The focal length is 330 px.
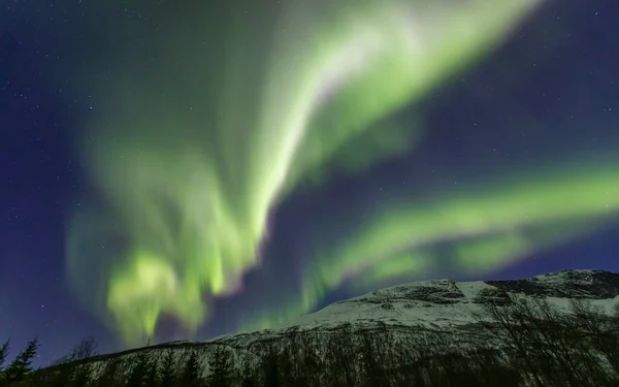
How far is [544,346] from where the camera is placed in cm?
3841

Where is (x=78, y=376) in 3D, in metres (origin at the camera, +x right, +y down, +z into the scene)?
(-47.39, 37.53, 67.75)

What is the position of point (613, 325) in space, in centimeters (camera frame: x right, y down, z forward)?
(3583, 1557, 3888)

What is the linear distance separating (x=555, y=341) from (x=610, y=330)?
5.75 metres

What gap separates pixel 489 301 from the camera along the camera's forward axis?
53.9 metres

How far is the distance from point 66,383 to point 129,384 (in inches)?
466

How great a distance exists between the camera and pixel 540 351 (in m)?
38.2

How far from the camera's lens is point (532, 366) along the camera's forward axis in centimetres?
3612

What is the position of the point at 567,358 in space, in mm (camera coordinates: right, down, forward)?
(29202, 18652, 37250)

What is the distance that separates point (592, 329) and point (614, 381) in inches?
225

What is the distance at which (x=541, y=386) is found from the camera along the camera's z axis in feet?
114

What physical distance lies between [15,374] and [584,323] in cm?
9359

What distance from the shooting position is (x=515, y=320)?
39812 mm

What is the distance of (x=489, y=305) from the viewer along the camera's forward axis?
4947 cm

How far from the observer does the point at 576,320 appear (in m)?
51.8

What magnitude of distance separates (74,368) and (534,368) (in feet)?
309

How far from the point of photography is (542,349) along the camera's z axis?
37.2 m
